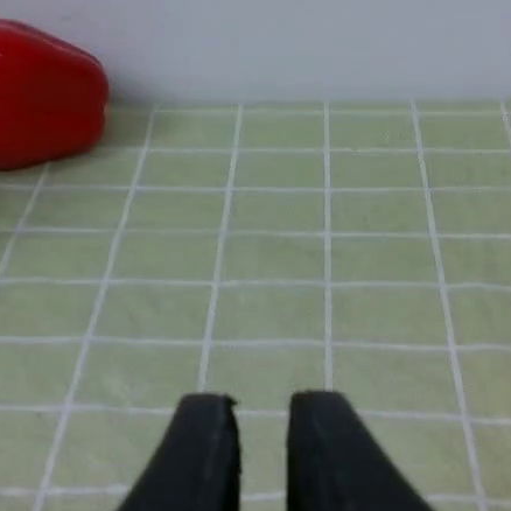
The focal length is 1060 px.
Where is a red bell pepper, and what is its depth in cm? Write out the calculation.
Pixel: (22, 85)
Endpoints: (8, 20), (8, 169)
Span in pixels = 169 - 20 = 149 px
Physical span ≈ 7.2 cm
Distance = focal length · physical span / span in pixels = 1060 · 7.2 / 149 = 51.2 cm
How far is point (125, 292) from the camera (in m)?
0.405
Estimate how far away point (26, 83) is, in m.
0.490
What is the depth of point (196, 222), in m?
0.450
